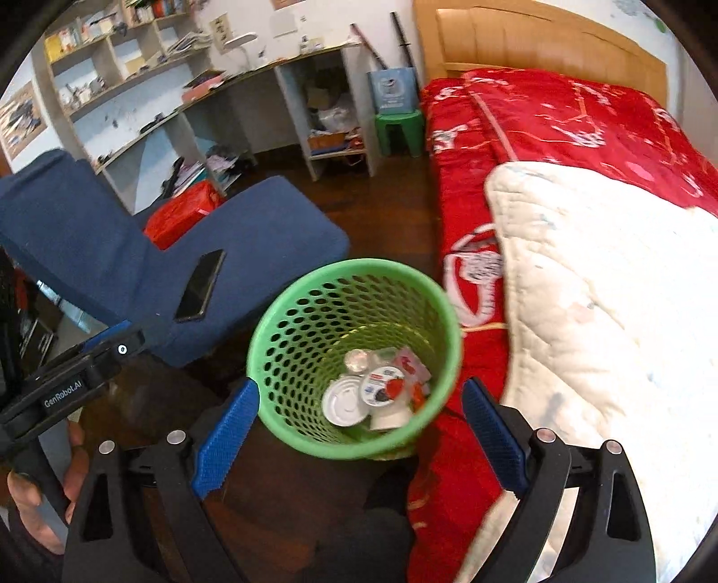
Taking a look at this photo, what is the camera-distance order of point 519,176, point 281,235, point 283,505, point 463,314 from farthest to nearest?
point 283,505 → point 281,235 → point 519,176 → point 463,314

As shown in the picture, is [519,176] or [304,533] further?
[304,533]

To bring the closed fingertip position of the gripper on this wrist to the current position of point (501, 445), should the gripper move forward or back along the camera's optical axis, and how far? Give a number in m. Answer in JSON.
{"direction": "back", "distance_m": 0.057}

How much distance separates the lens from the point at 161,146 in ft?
4.067

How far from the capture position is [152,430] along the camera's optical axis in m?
0.822

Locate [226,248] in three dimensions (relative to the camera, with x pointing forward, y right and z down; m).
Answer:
(0.510, -0.268, -0.116)

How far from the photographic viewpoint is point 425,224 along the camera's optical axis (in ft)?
3.562

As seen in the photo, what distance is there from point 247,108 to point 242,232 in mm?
1741

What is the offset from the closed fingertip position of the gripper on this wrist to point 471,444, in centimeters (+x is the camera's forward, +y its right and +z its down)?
(8.2, 10.1, 8.9)

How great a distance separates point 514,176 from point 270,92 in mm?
1892

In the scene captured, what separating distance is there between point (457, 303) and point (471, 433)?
16.3 centimetres

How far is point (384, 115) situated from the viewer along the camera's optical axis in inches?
51.29

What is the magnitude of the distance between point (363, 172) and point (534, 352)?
1.474 m

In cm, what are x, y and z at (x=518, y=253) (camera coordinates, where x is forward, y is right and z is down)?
(26.1, 17.4, -5.7)

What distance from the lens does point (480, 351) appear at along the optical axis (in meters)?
0.265

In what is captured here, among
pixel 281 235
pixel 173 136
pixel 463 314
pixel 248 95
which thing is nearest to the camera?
pixel 463 314

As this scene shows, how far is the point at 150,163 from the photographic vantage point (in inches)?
47.21

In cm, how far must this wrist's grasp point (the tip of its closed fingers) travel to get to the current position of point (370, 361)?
36.7

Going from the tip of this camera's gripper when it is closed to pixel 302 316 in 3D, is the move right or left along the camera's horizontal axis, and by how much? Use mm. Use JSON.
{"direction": "left", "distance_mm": 88}

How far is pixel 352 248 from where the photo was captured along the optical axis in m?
1.106

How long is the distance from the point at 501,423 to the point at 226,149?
7.637 feet

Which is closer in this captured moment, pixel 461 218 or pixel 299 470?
pixel 461 218

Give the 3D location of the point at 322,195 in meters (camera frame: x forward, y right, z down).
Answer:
(1.389, -0.190, -0.588)

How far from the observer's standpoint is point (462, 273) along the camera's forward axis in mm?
351

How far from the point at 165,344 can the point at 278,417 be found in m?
0.278

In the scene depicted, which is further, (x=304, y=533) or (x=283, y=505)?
(x=283, y=505)

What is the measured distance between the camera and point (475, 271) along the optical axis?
0.336m
